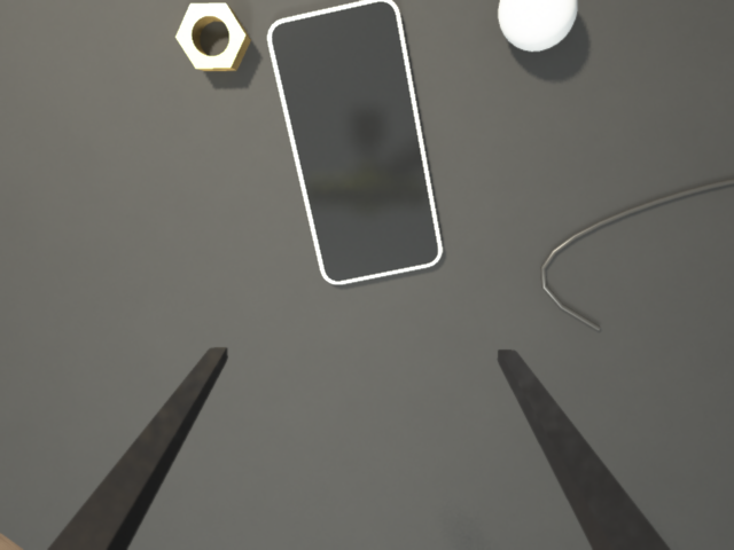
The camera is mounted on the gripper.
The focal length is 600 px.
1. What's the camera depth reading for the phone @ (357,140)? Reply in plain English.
Measured from the camera, the phone @ (357,140) is 0.338 m away.
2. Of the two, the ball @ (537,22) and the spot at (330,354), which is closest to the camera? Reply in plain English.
Of the ball @ (537,22) and the spot at (330,354), the shallower in depth is the ball @ (537,22).
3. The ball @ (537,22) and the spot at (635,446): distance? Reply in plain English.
From the ball @ (537,22) to the spot at (635,446) it is 0.274 m.
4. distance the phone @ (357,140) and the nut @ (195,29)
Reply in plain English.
The phone @ (357,140) and the nut @ (195,29) sit about 0.105 m from each other.
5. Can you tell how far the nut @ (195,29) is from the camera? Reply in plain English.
Seen from the camera, the nut @ (195,29) lies at a depth of 0.321 m.
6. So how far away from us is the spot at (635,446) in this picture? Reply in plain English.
The z-distance from the camera to the spot at (635,446) is 0.392 m.
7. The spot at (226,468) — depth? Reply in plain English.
The spot at (226,468) lies at roughly 0.396 m from the camera.
